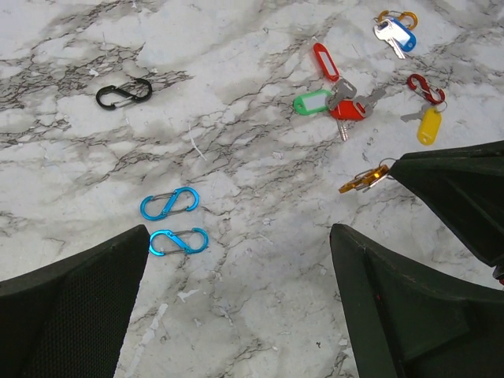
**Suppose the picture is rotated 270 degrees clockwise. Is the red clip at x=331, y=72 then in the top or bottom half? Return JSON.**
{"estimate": "top"}

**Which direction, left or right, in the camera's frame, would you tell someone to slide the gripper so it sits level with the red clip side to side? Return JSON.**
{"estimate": "right"}

